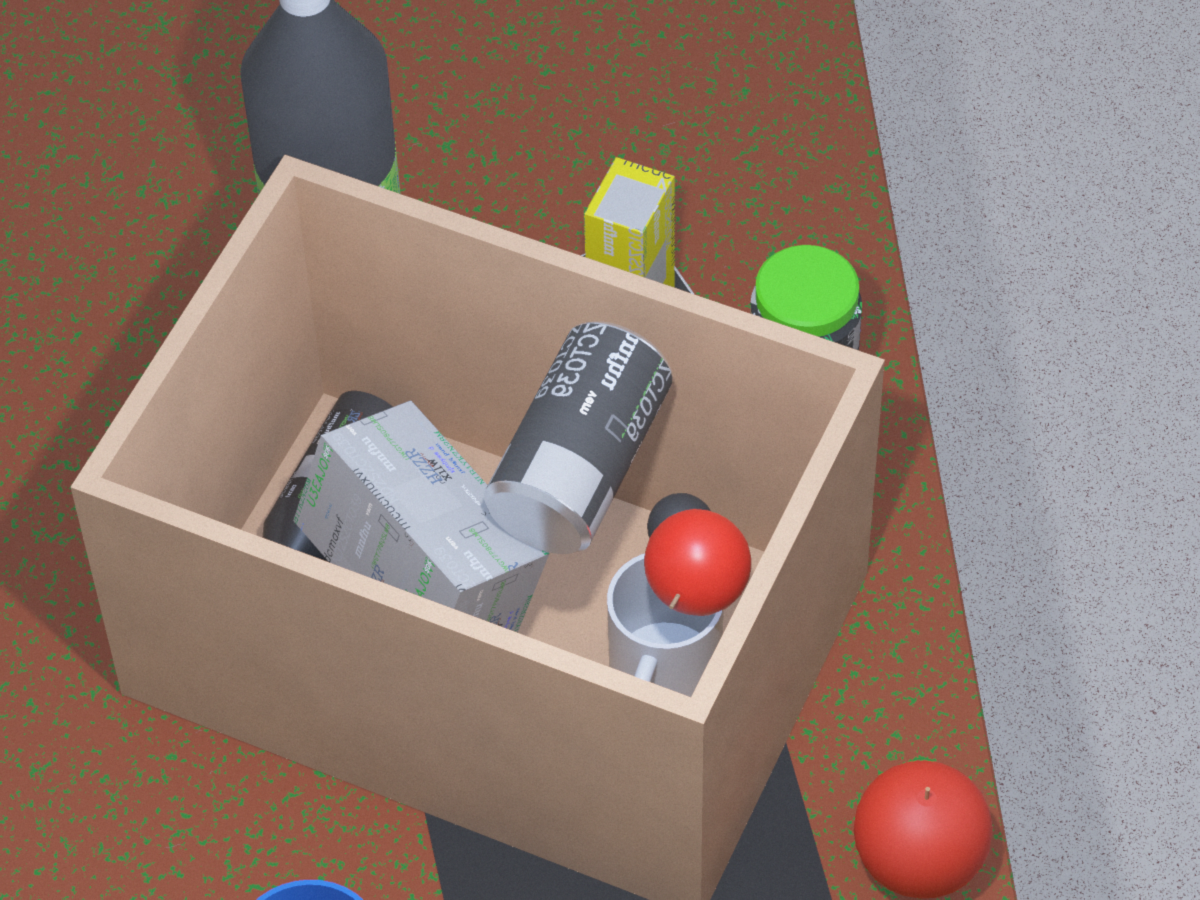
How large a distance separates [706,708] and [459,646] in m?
0.142

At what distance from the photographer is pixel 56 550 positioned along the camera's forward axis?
7.179 feet

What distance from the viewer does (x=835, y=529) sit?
2.019 metres

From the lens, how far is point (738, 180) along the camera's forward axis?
2350 millimetres

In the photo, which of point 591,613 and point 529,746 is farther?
point 591,613

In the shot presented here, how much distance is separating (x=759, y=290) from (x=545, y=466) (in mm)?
232

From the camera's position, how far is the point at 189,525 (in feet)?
6.330

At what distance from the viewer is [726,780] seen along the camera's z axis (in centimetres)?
196.3

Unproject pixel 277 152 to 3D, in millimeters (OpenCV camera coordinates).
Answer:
(-193, -178, 2110)

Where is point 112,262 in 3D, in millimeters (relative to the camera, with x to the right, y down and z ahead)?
(-321, -123, 2319)

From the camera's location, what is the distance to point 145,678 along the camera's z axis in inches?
82.45

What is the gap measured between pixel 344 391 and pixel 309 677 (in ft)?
0.942

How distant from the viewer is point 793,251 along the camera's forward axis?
2128 mm

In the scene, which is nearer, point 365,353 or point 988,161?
point 365,353

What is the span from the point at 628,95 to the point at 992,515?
92.9 centimetres

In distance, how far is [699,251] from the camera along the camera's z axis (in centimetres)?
231.6

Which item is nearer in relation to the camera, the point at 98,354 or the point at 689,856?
the point at 689,856
